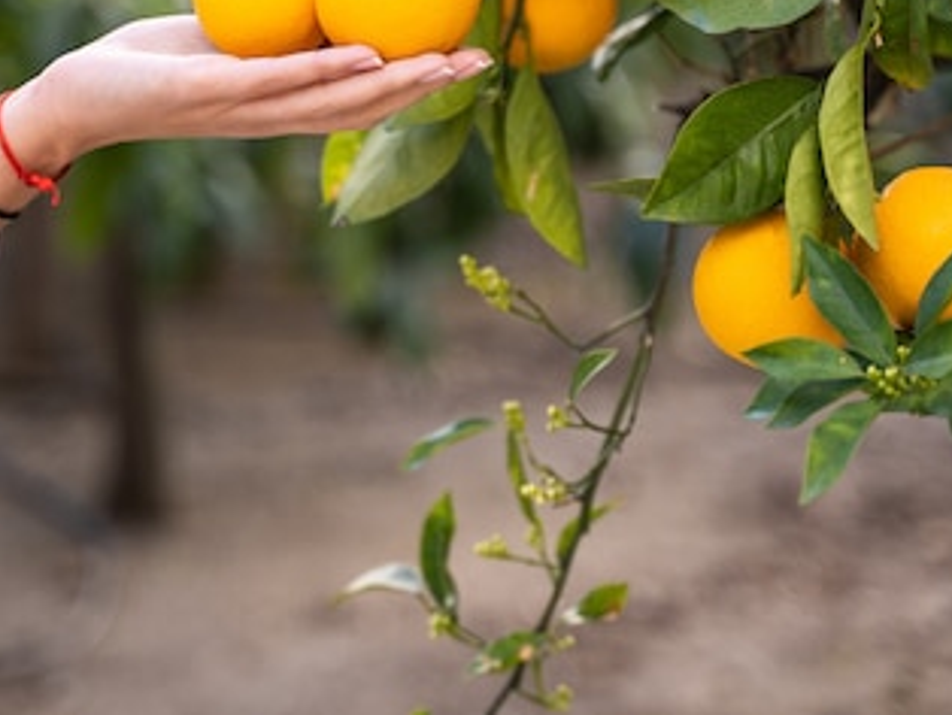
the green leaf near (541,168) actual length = 0.09 m
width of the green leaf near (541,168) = 0.03 m
